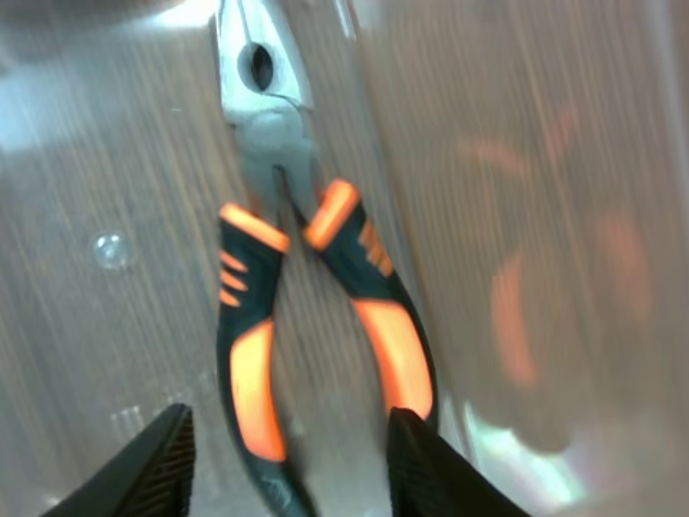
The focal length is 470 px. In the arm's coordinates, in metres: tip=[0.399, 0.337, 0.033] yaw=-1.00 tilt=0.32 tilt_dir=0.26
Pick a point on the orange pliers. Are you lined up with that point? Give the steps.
Orange pliers: pixel (260, 66)
Spot straight below the gripper: (278, 370)
Gap right in the picture ≈ -0.005 m
Gap up in the picture ≈ 0.079 m
Picture right, in the arm's axes = (cos(yaw), sin(yaw)) = (cos(-1.00), sin(-1.00)) = (0.540, -0.841)
Picture up, in the arm's axes = (-sin(yaw), cos(yaw)) = (0.841, 0.540)
Move = gap right × picture right + gap up × picture up = -0.005 × (0.540, -0.841) + 0.079 × (0.841, 0.540) = (0.064, 0.047) m
Target = tip + move = (0.399, 0.337) + (0.064, 0.047) = (0.463, 0.384) m
Length of the move = √(0.064² + 0.047²) = 0.079 m
Lined up (within 0.02 m)? 0.079 ≥ 0.02, so no
